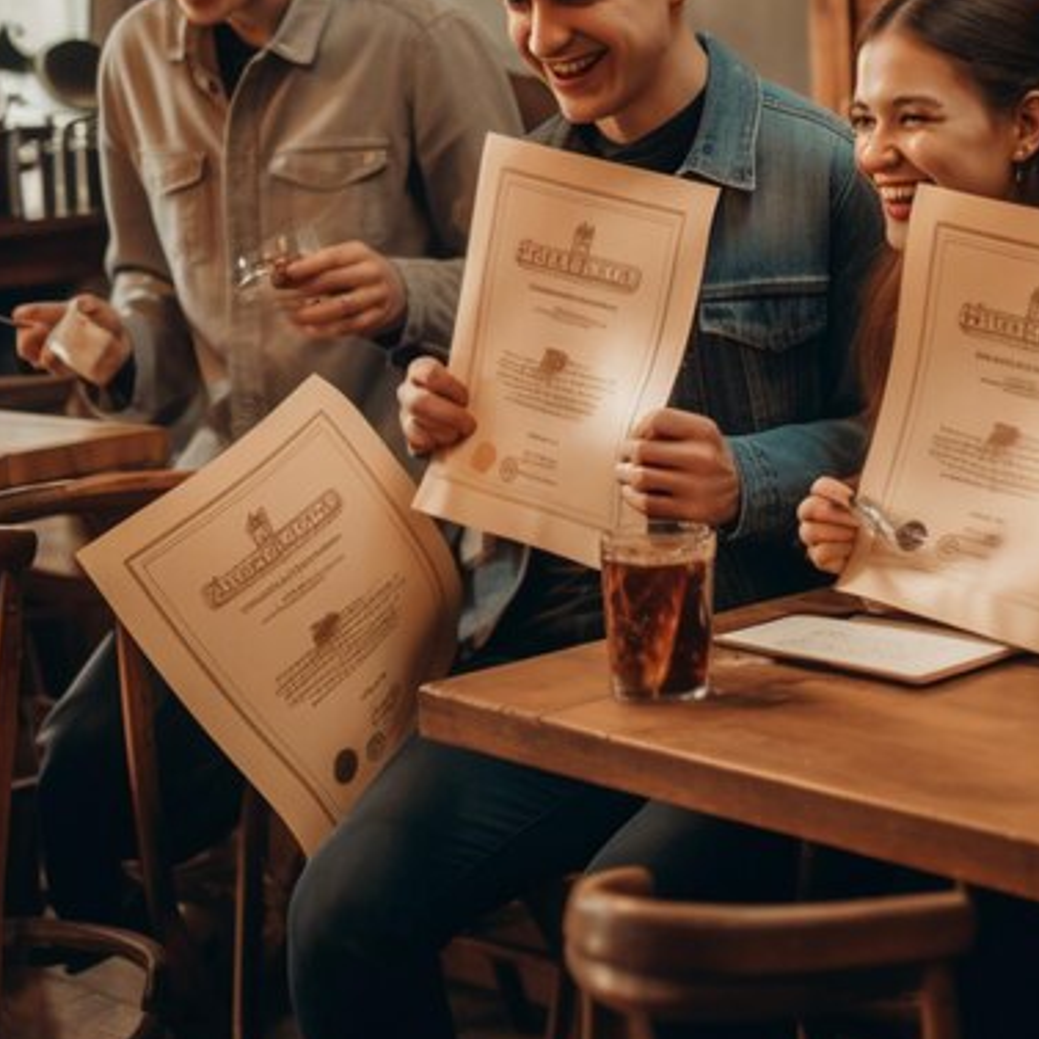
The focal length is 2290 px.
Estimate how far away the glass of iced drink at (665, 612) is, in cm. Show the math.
Opposite edges: (660, 522), (652, 702)
Real size ≈ 13.4 cm
Size in the image = √((660 - 652)² + (702 - 522)²) = 180 px
Depth = focal length · real size / size in the image = 2290 · 13.4 / 180 = 170.5 cm
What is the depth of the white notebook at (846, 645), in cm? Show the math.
Opposite edges: (717, 638), (1011, 652)
Real size ≈ 23.3 cm
Size in the image = √((1011 - 717)² + (652 - 638)²) = 294 px
Depth = focal length · real size / size in the image = 2290 · 23.3 / 294 = 181.5 cm
